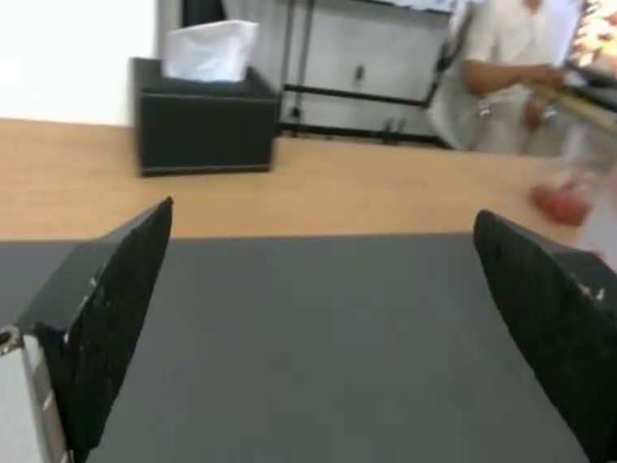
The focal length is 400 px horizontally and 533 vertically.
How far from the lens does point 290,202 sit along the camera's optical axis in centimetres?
57.7

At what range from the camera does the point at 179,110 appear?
514 millimetres

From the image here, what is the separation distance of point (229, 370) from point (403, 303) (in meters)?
0.22

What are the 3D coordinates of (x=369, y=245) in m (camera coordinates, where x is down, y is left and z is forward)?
(0.014, -0.080, 0.536)

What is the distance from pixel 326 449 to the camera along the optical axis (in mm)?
313

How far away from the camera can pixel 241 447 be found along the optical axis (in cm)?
29.8

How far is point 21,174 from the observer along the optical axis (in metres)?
0.49

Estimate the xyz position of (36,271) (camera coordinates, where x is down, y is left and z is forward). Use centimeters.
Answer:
(3.0, 26.9, 37.7)

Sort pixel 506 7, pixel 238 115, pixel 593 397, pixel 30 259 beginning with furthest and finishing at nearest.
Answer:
pixel 506 7
pixel 238 115
pixel 30 259
pixel 593 397

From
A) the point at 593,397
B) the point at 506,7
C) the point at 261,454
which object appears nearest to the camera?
the point at 593,397

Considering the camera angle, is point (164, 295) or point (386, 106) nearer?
point (164, 295)

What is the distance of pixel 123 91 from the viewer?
62.9 cm

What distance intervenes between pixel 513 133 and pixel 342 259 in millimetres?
1672

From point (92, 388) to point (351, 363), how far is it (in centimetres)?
31.9

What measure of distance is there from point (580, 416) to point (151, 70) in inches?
22.49

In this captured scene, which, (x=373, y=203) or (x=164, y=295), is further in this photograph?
(x=373, y=203)

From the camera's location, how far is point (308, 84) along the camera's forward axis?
10.069ft

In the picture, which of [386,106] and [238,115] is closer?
[238,115]

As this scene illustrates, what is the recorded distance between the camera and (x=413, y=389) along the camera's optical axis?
376 millimetres

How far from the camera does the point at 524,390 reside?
0.40 meters

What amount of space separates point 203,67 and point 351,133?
9.262 feet

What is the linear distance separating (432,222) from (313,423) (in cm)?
37.4

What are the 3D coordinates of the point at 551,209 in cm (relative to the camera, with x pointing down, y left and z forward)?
(-3.0, -44.3, 74.2)
